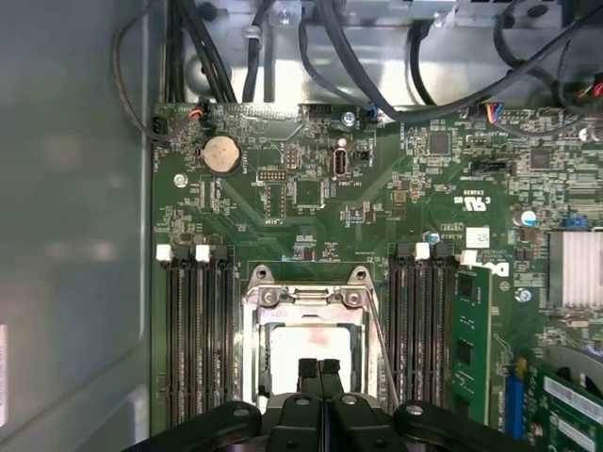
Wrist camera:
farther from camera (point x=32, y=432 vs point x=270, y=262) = point x=270, y=262
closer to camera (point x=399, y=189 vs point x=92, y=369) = point x=92, y=369
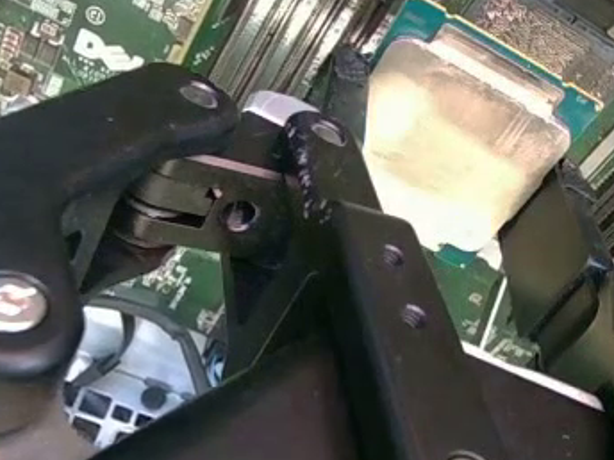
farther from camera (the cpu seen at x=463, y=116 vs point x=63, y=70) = point x=63, y=70
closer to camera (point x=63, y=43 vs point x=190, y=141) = point x=190, y=141
